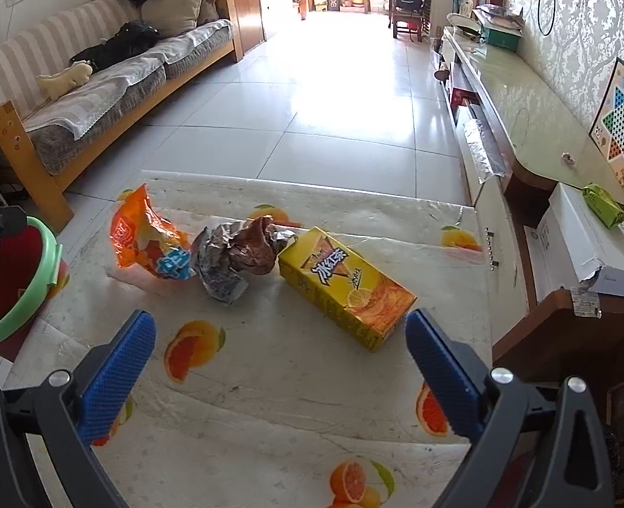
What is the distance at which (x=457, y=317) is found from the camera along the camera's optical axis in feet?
0.964

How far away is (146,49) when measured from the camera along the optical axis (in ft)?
4.319

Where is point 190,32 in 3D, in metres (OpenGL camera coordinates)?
(-0.744, 1.392, -1.470)

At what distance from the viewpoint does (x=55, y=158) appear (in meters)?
0.833

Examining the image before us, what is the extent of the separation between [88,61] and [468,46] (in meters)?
1.967

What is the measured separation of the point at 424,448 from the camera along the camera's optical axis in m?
0.218

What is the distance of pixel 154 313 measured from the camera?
30.4 centimetres

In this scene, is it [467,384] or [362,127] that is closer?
[467,384]

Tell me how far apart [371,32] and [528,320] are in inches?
127.82

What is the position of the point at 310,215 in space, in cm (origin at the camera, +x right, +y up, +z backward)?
(-0.2, 4.9, -39.0)

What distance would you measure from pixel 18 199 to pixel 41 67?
29.63 inches

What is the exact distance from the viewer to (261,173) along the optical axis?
114.1cm

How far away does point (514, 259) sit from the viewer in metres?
0.564

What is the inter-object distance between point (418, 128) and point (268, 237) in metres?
1.308

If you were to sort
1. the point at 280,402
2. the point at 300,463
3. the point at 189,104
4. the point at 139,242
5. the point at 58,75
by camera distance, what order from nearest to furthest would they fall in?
the point at 300,463 → the point at 280,402 → the point at 139,242 → the point at 58,75 → the point at 189,104

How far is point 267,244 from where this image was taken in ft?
0.989

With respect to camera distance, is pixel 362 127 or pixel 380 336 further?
pixel 362 127

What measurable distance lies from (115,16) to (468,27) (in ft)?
7.341

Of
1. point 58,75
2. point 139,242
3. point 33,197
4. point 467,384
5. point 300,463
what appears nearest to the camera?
point 467,384

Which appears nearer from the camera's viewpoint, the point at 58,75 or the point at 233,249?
the point at 233,249

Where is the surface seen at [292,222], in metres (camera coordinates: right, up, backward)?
(-0.025, 0.039, -0.382)

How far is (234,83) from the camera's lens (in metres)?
1.742

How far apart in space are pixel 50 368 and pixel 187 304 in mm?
200
